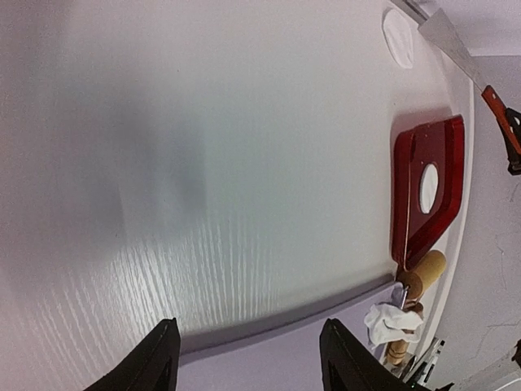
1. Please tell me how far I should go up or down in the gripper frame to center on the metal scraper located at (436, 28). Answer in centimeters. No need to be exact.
up: 17 centimeters
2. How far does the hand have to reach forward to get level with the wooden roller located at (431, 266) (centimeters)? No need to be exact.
about 16 centimeters
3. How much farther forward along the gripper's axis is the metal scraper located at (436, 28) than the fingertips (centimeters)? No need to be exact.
about 28 centimeters
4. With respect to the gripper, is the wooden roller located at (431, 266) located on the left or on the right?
right
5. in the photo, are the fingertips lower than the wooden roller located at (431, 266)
yes
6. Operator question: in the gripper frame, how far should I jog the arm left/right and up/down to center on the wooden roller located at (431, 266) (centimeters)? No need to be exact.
right: 23 centimeters / down: 13 centimeters
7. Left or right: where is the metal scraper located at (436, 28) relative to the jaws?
right
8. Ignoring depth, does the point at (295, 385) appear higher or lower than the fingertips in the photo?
lower
